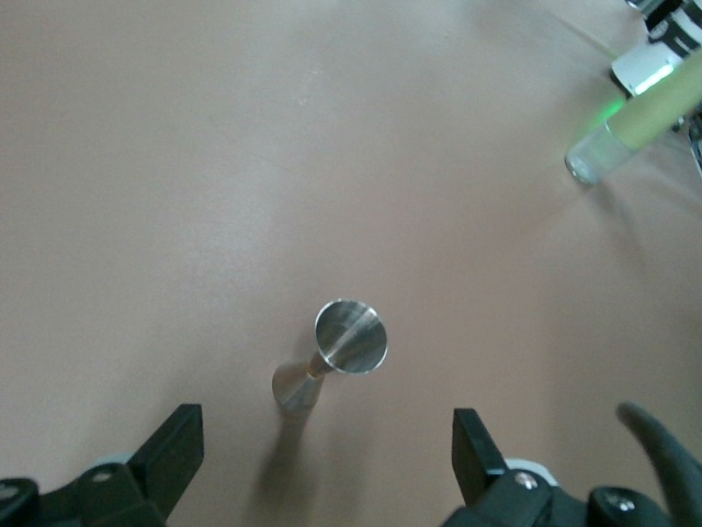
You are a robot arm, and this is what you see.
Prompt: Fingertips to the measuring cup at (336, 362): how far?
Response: about 0.093 meters

